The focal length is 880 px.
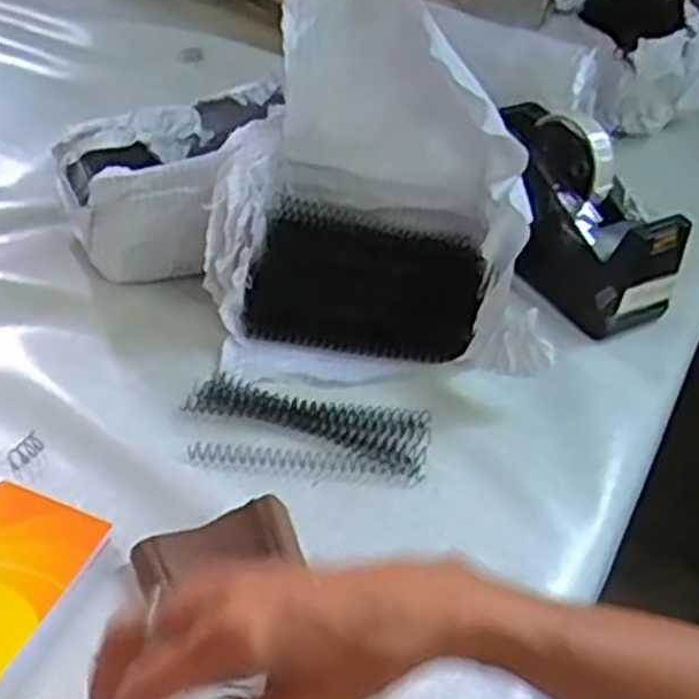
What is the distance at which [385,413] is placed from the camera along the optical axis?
1.917 feet

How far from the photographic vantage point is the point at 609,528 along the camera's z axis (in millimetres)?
555

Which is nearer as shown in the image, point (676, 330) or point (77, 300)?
point (77, 300)

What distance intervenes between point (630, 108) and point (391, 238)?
1.204 feet

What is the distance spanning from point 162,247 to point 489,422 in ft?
0.845

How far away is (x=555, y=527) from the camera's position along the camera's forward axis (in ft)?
1.790

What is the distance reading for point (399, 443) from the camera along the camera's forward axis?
0.575 metres

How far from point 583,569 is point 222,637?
28.5 cm

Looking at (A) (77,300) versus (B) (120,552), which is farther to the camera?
(A) (77,300)

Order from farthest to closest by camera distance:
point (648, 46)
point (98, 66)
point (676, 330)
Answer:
point (98, 66) → point (648, 46) → point (676, 330)

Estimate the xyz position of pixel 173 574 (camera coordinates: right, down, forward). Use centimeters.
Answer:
(-9.6, 12.2, 46.5)

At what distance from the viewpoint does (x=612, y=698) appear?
34.4 cm

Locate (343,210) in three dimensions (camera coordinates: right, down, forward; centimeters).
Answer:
(-0.6, -10.4, 68.2)

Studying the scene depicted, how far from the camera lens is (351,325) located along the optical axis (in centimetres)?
65.4

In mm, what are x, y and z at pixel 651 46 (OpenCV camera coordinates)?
(284, -283, 870)

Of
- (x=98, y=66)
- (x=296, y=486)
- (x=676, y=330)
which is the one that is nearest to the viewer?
(x=296, y=486)

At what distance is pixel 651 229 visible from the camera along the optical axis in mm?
655

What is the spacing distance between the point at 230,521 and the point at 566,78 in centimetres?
53.3

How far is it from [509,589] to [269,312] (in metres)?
0.345

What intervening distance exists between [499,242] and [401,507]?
19.9cm

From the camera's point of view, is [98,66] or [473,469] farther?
[98,66]

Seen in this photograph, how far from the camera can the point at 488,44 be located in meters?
0.827

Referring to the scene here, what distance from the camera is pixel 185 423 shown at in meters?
0.574
